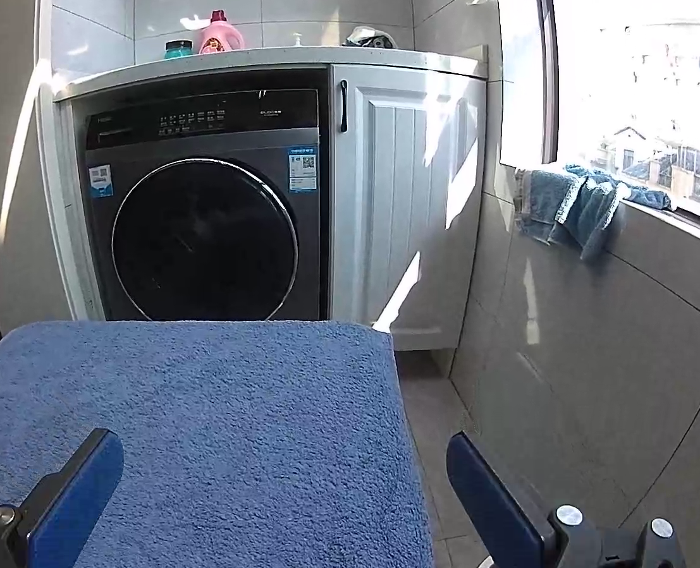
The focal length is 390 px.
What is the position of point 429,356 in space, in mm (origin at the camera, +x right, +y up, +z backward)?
(287, -251, -1349)

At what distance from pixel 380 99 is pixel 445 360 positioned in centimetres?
82.4

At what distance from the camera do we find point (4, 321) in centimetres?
82.2

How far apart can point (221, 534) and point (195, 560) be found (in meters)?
0.03

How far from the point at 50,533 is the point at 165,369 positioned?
0.40 metres

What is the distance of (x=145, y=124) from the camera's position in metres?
0.78

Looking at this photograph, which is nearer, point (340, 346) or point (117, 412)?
point (117, 412)

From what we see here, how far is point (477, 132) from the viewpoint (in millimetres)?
929

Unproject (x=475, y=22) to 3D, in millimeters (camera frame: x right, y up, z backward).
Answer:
(377, 725, -863)

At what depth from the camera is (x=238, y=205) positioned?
86.4 cm

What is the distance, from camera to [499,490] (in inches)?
3.07

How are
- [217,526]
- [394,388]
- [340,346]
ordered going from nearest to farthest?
[217,526] < [394,388] < [340,346]

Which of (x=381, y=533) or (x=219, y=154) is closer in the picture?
(x=381, y=533)

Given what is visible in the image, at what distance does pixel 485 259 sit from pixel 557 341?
359mm

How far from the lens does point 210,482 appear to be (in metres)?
0.28

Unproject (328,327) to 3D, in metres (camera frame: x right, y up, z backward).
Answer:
(-0.029, -0.059, -0.525)

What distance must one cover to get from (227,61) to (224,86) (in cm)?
6.4

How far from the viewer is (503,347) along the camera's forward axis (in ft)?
2.98

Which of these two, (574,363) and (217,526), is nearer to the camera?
(217,526)

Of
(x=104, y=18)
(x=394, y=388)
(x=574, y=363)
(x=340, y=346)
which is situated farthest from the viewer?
(x=104, y=18)

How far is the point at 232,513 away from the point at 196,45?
1548 mm

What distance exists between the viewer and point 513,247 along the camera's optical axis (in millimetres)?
860

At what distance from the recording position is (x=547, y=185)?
696 mm
